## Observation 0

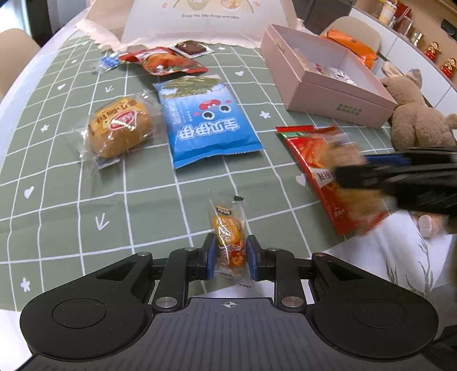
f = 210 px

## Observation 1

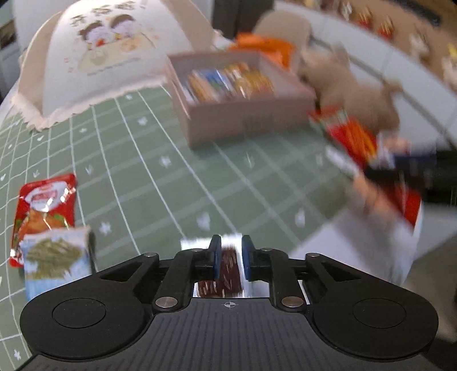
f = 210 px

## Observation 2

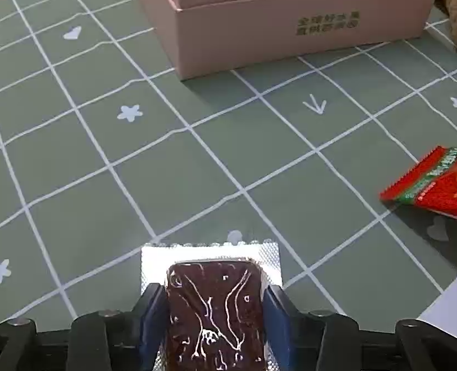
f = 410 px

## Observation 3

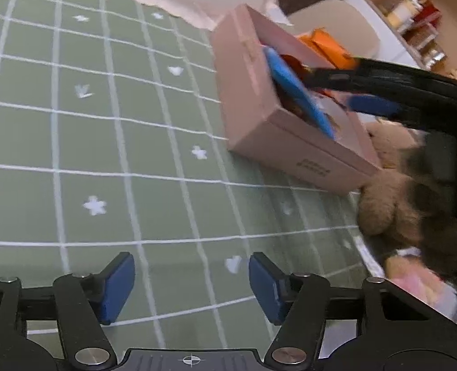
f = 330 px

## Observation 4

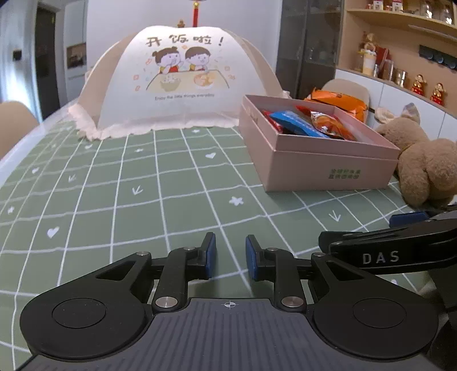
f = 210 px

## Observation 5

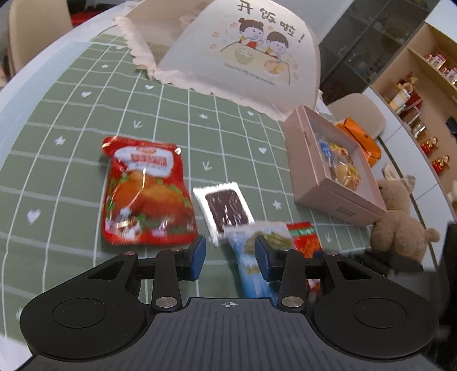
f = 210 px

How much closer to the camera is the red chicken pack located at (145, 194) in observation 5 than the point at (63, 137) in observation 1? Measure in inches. 3.5 in
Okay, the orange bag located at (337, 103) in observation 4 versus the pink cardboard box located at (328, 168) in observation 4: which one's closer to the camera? the pink cardboard box
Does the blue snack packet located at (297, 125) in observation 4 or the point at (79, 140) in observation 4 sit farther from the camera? the point at (79, 140) in observation 4
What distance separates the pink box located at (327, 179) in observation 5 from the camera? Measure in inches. 10.8 in
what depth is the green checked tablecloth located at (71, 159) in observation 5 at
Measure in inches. 7.5 in
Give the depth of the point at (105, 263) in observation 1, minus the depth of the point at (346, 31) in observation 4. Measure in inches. -32.5 in
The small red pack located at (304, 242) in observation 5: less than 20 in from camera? yep
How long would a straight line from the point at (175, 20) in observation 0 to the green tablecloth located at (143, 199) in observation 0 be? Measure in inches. 14.6 in
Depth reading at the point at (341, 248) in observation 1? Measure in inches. 8.4 in
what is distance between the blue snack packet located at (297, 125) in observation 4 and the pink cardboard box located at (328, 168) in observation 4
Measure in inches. 2.5 in
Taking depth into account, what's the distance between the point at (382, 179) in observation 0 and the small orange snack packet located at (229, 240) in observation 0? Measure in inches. 4.1 in
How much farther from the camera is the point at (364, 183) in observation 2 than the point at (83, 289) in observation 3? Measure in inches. 4.8 in
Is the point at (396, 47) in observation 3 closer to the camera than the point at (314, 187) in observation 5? nope
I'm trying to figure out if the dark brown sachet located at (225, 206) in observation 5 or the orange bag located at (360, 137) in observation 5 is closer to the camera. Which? the dark brown sachet
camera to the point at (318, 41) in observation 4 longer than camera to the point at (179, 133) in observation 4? yep
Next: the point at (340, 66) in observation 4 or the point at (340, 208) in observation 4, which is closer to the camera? the point at (340, 208) in observation 4
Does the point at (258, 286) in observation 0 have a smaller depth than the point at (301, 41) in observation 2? yep
